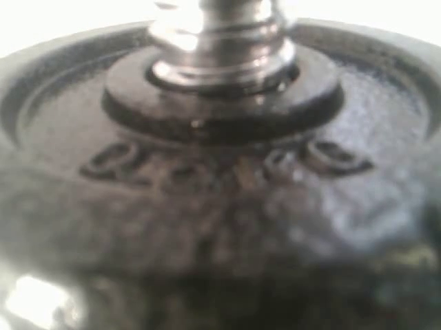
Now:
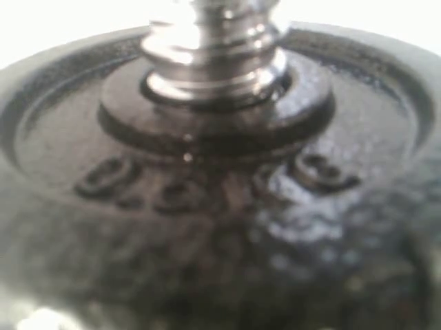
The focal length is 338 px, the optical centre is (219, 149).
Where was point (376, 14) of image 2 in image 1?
out of view
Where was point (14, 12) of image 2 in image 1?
out of view
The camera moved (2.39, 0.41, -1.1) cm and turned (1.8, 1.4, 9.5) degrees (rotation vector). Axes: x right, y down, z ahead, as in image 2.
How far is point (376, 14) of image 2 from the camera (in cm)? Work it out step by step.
In image 1: out of view, so can't triangulate
Depth by eye ≈ 20.9 cm
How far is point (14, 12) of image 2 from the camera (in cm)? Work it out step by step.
In image 1: out of view, so can't triangulate
Depth by eye ≈ 21.2 cm
